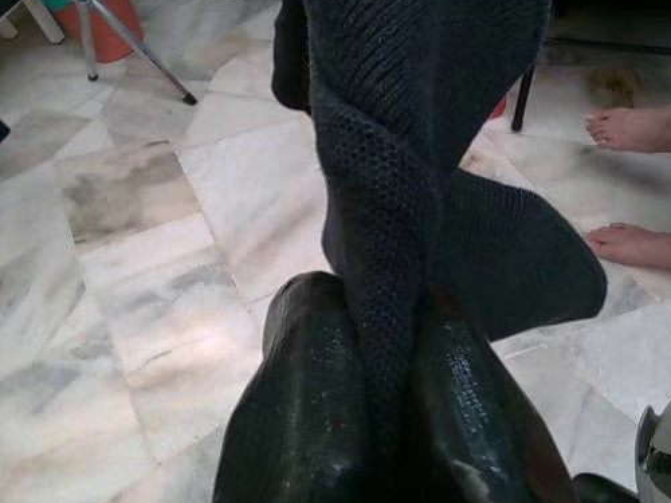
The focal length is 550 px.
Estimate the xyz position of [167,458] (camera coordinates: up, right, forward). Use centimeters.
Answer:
(-34.8, -28.3, 89.9)

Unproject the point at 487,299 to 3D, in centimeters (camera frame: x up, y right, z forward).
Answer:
(-1.1, 3.5, 12.6)

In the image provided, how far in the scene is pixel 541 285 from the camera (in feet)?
0.436

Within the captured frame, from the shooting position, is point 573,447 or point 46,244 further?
point 46,244

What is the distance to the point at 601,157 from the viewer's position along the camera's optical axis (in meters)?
1.130

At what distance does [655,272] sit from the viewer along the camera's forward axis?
958 mm

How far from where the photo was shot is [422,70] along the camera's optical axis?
6.9 centimetres

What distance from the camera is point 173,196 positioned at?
4.079 ft

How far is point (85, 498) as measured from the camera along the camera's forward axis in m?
0.883

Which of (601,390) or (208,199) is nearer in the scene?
(601,390)

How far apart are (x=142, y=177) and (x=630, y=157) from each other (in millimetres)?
1082

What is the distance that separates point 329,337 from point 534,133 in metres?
1.250

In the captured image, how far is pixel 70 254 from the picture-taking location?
3.934ft

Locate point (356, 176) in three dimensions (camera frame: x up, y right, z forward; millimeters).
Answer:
(9, 3, 66)

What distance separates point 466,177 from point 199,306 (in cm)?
99.5

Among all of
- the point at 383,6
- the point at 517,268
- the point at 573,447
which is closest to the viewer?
the point at 383,6

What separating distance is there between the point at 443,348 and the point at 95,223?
4.296ft

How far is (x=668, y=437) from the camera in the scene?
1.390 feet

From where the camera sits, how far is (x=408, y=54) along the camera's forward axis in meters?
0.068

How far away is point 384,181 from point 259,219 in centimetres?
110.7

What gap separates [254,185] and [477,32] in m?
1.160

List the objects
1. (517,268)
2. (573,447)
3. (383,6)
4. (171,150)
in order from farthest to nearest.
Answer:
1. (171,150)
2. (573,447)
3. (517,268)
4. (383,6)

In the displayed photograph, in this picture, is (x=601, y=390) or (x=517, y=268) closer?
(x=517, y=268)
